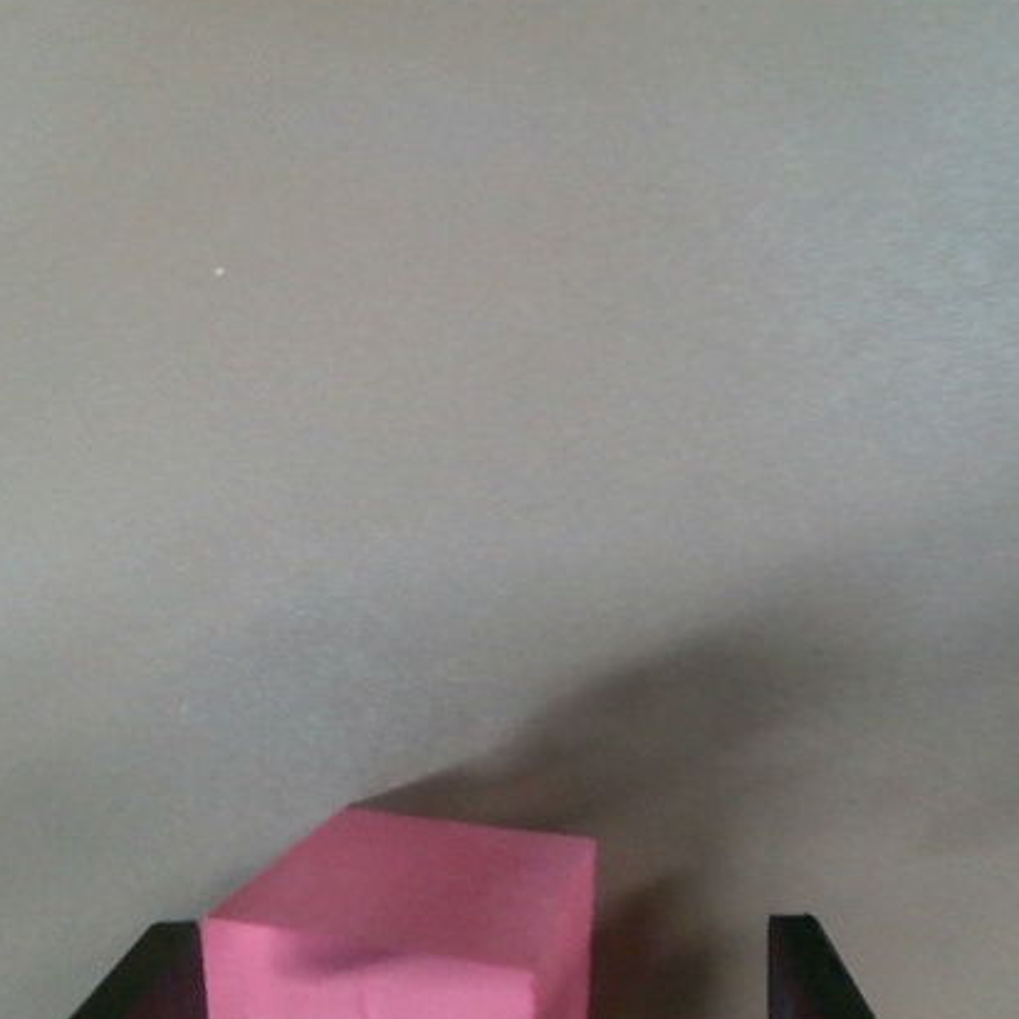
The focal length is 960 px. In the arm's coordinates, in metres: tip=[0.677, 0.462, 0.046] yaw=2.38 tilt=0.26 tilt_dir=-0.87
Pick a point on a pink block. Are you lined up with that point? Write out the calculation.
Pink block: at (401, 968)
Spot straight below the gripper: (489, 931)
Gap right in the picture: about -0.011 m
Gap up in the picture: about -0.001 m
Picture right, in the arm's axes = (cos(yaw), sin(yaw)) = (cos(2.38), sin(2.38)) = (-0.724, 0.690)
Picture up, in the arm's axes = (-sin(yaw), cos(yaw)) = (-0.690, -0.724)
Move = gap right * picture right + gap up * picture up = -0.011 * (-0.724, 0.690) + (-0.001) * (-0.690, -0.724) = (0.009, -0.007) m
New position = tip + move = (0.677, 0.462) + (0.009, -0.007) = (0.686, 0.455) m
Distance to move = sqrt(0.009^2 + (-0.007)^2) = 0.011 m
Lined up (within 0.02 m)? 0.011 < 0.02, so yes
